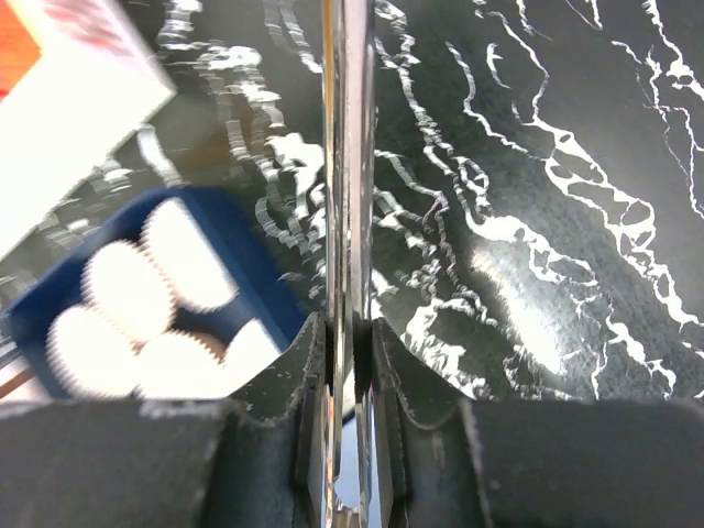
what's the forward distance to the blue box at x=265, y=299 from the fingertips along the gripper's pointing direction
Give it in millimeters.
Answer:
About 80 mm, forward only.
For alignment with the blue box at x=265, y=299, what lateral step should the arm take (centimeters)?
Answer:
From here, 6 cm left.
